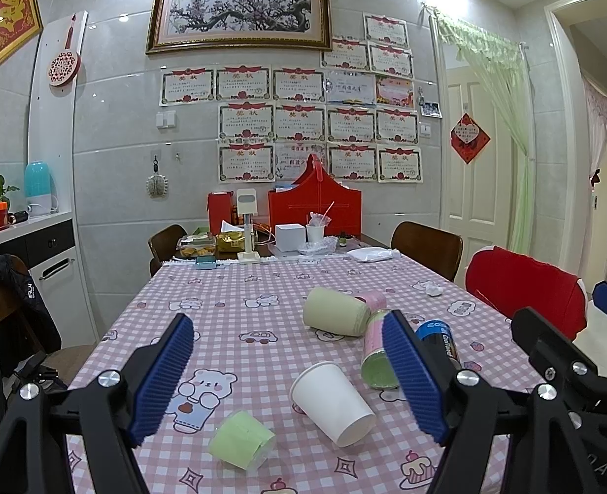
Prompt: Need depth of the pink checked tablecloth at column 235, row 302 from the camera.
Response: 67.6 cm

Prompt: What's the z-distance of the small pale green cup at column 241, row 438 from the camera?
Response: 24.0 cm

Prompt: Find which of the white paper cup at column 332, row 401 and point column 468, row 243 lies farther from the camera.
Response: point column 468, row 243

